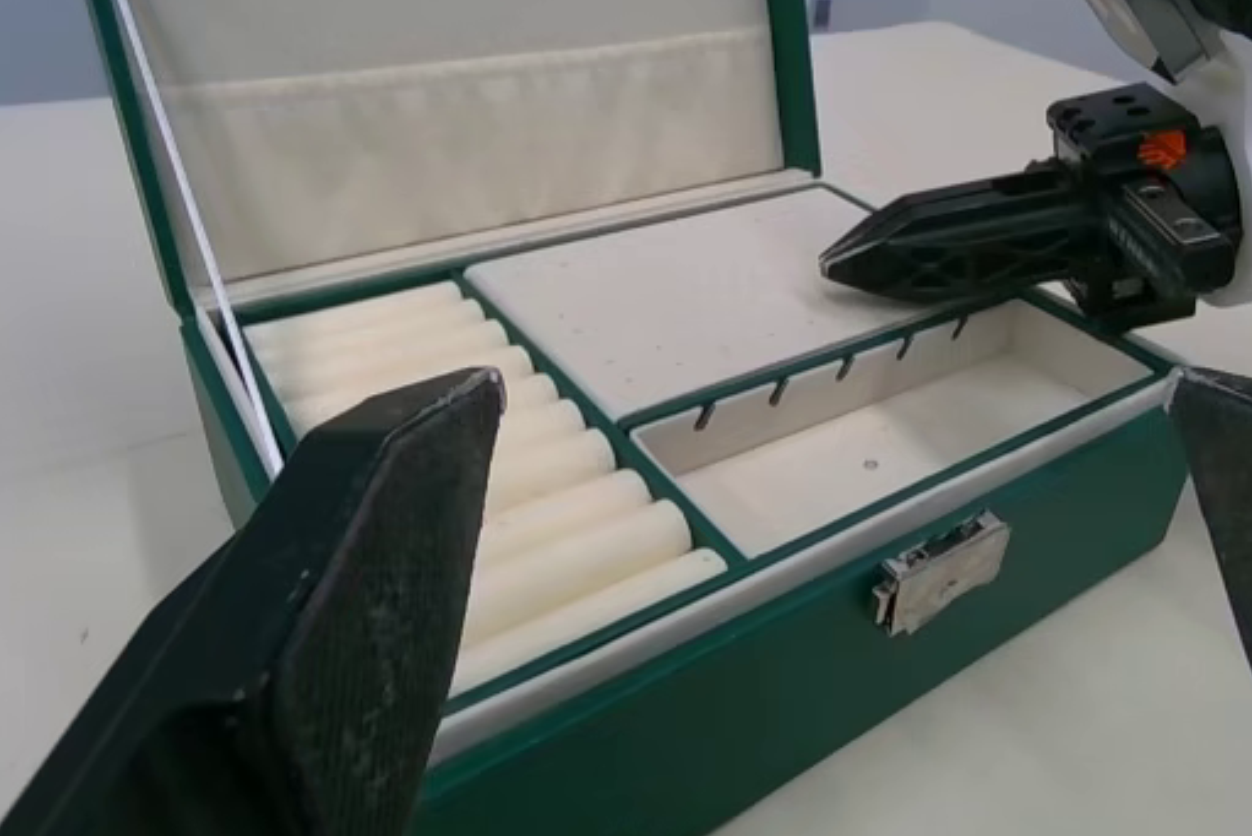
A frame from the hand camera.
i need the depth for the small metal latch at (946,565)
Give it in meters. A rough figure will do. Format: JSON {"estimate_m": 0.20}
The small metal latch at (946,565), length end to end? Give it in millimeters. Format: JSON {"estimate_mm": 33}
